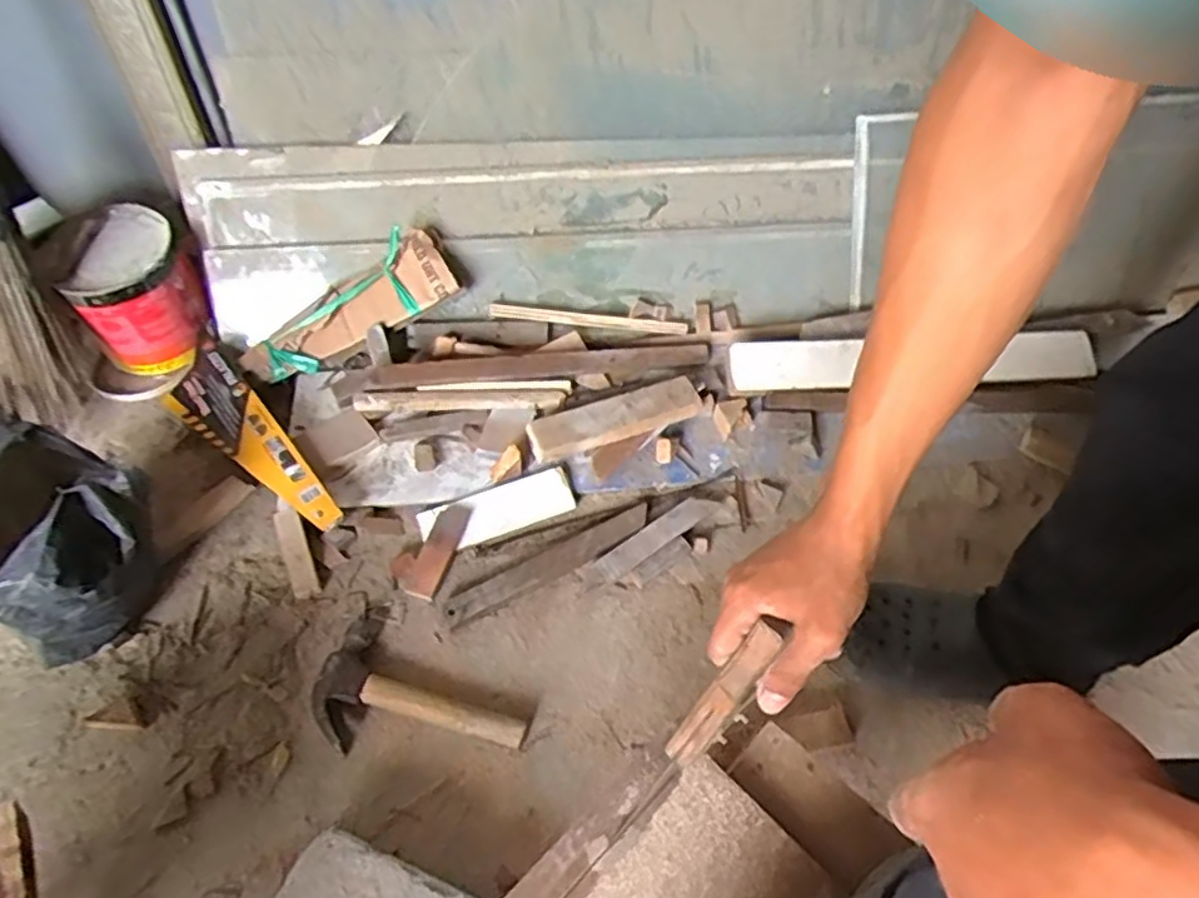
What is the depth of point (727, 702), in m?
0.46
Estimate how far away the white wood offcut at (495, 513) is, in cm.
91.3
